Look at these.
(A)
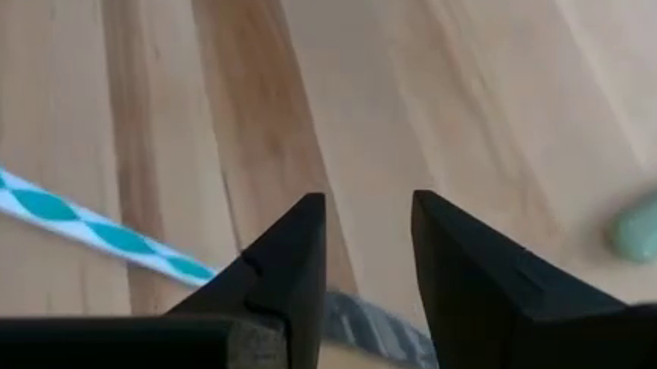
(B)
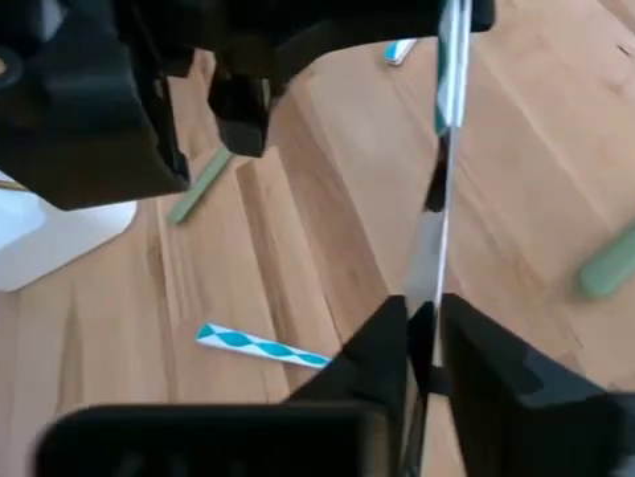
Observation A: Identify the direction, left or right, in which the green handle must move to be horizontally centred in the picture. left
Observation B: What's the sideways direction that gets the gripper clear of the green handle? left
